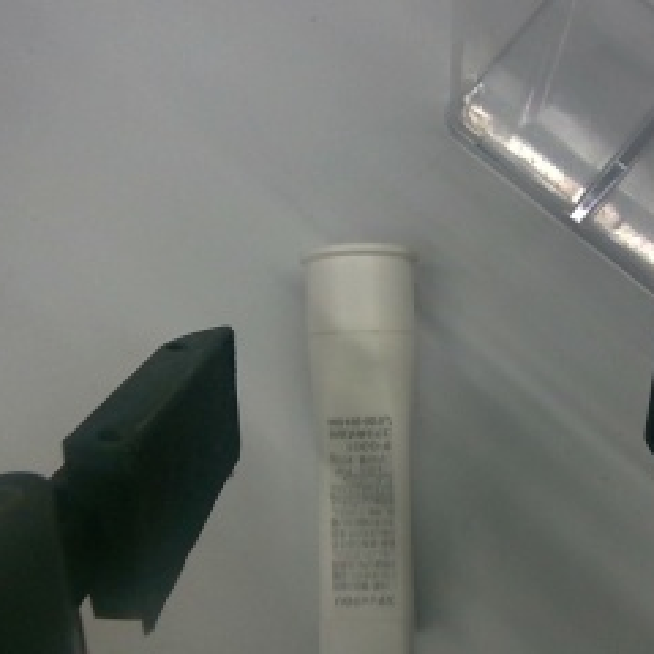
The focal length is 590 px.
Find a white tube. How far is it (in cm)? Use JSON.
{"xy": [363, 450], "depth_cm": 12.0}
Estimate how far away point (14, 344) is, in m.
0.156
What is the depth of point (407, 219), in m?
0.151
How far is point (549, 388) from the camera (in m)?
0.142
